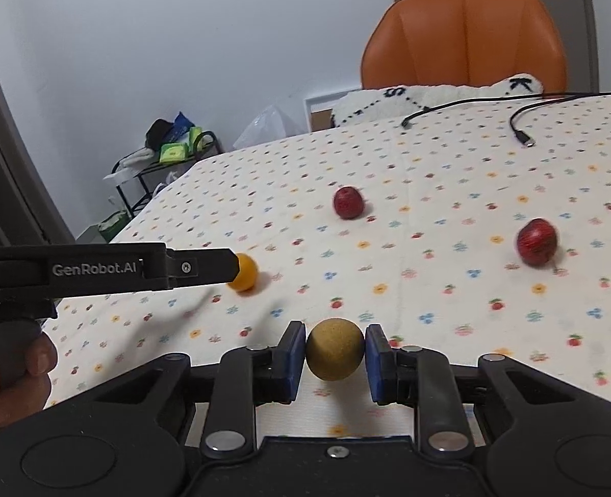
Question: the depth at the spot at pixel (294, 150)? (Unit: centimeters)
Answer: 46.0

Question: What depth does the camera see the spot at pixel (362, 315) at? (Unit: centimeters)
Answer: 20.4

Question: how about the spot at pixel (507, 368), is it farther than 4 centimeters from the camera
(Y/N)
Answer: Y.

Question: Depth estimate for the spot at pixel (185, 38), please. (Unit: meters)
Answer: 1.598

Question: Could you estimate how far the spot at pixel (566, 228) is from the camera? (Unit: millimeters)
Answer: 201

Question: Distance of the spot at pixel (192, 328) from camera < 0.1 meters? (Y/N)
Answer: N.

